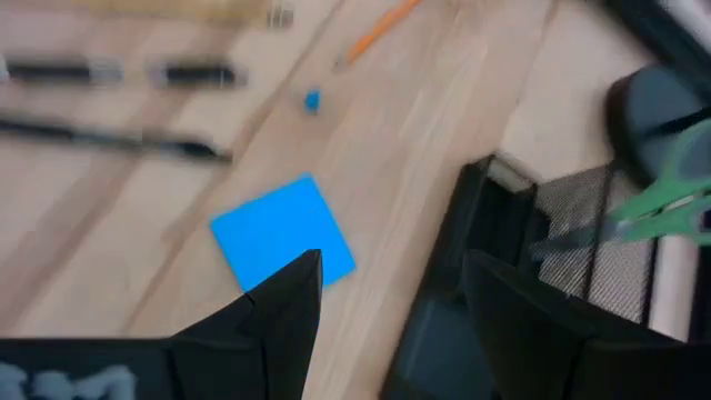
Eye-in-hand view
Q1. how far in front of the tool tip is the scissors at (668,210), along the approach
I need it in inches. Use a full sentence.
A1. In the gripper's forward direction, the gap from the tips to the scissors at (668,210) measures 4.9in.

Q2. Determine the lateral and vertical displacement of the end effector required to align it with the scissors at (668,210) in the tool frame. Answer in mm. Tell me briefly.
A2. The gripper should go 197mm to the right and 33mm down.

